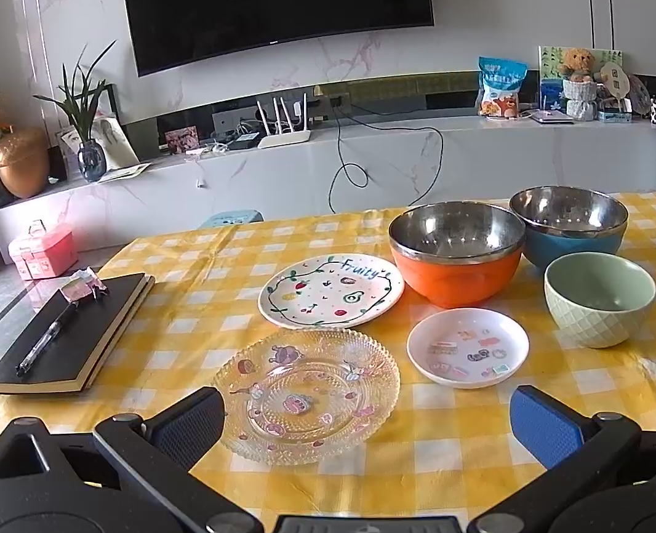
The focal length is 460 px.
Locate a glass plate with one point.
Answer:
(306, 396)

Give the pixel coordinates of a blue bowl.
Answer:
(571,223)

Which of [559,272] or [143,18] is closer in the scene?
[559,272]

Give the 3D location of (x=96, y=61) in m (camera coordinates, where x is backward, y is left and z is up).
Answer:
(-1.770, 1.078, 0.938)

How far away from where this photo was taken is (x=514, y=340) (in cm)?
35.7

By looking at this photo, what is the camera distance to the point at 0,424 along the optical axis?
0.36 metres

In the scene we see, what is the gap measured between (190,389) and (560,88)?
1880 millimetres

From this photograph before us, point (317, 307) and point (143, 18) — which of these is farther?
point (143, 18)

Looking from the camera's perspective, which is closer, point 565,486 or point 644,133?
point 565,486

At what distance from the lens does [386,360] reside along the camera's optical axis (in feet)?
1.17

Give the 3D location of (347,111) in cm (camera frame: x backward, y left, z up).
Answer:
(-185.8, -7.4, 65.0)

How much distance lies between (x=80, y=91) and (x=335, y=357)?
2050mm

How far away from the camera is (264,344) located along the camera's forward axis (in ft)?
1.36

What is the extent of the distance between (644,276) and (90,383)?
0.52 metres

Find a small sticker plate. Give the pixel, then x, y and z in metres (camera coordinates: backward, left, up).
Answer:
(468, 346), at (-0.370, -0.117, -0.067)

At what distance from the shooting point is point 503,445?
0.28 meters

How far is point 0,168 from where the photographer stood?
182.4 cm

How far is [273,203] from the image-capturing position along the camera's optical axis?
177.1 centimetres

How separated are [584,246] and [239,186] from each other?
152.5 centimetres

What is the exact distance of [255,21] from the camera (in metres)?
1.61

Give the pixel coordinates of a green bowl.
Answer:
[599,299]

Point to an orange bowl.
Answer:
(455, 254)
